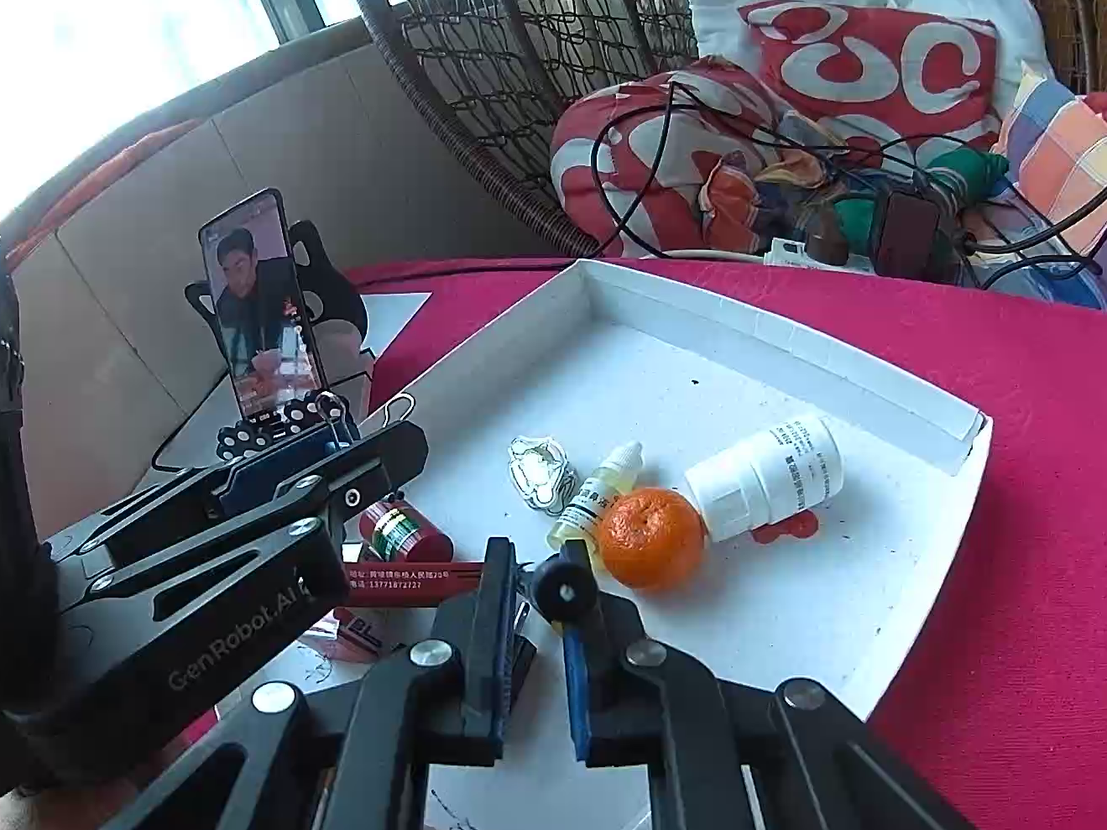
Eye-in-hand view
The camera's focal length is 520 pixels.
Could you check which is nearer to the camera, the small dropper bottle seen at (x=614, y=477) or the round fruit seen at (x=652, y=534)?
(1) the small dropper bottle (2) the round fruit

(2)

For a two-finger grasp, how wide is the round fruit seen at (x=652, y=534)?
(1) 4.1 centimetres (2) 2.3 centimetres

(1)

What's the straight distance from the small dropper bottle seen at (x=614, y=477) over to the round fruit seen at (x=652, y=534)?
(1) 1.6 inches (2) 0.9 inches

(1)

